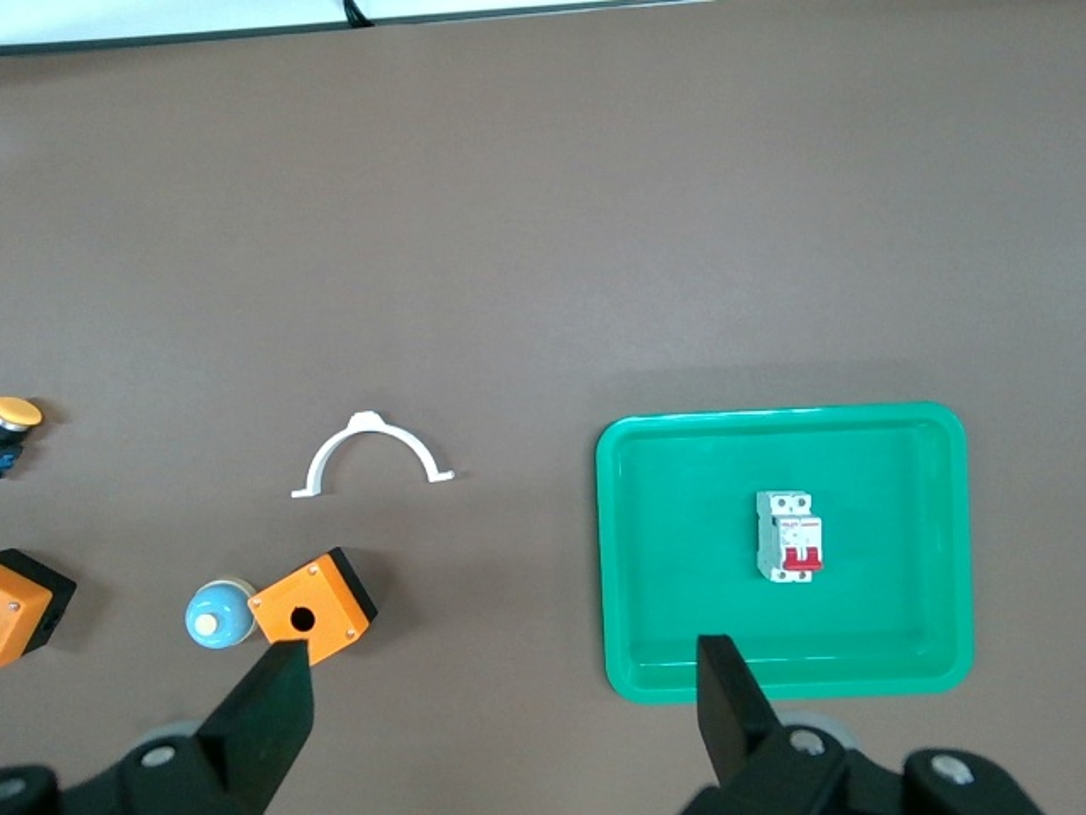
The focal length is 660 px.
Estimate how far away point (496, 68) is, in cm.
61.6
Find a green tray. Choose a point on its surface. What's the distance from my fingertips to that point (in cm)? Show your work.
Where the fingertips would meet: pixel (503, 649), depth ≈ 16.4 cm
Green tray: pixel (677, 646), depth ≈ 62.3 cm
Ahead = object depth - fingertip depth = 62.3 - 16.4 = 45.9 cm
Right of the fingertips ≈ 13.5 cm
Down from the fingertips ≈ 16.5 cm
Distance = sqrt(ahead^2 + right^2 + down^2) = sqrt(45.9^2 + 13.5^2 + 16.5^2) = 50.6 cm
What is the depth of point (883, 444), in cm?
61.2
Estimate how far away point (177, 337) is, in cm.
62.9
